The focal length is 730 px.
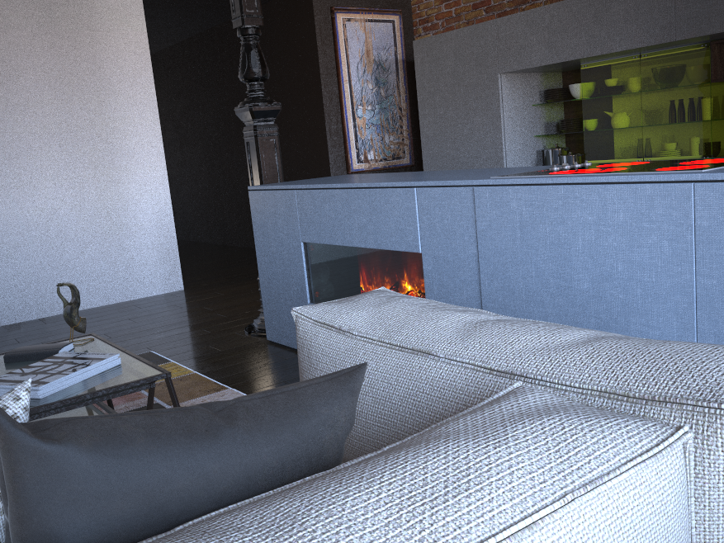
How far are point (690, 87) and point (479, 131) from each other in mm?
1580

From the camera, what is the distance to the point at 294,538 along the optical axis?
636mm

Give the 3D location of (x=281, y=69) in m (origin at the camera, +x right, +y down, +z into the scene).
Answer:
(-0.76, -1.92, 6.99)

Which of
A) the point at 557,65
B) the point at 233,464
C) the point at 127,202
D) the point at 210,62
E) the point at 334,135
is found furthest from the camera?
the point at 210,62

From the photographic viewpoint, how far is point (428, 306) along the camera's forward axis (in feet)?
4.80

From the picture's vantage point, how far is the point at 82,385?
2053mm

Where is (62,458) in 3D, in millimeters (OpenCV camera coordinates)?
(-282, 176, 697)

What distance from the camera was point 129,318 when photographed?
4965 millimetres

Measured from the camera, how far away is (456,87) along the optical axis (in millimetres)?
5697

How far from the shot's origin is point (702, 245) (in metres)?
1.83

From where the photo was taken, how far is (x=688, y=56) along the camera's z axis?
4.48 metres

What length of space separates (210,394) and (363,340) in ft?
6.18

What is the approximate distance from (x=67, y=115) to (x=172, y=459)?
5.10 m

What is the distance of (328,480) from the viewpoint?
0.74 meters

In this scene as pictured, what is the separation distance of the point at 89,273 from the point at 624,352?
5.04 meters

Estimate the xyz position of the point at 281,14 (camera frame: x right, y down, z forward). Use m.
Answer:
(-0.75, -2.39, 6.83)

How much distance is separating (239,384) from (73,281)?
8.83ft

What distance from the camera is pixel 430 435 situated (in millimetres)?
845

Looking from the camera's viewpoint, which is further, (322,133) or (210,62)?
(210,62)

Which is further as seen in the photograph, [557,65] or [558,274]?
[557,65]

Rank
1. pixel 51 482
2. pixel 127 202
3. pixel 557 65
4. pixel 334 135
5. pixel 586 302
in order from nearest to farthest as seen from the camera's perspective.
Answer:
pixel 51 482
pixel 586 302
pixel 557 65
pixel 127 202
pixel 334 135

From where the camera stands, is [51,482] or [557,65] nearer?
[51,482]

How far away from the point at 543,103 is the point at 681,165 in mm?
3478
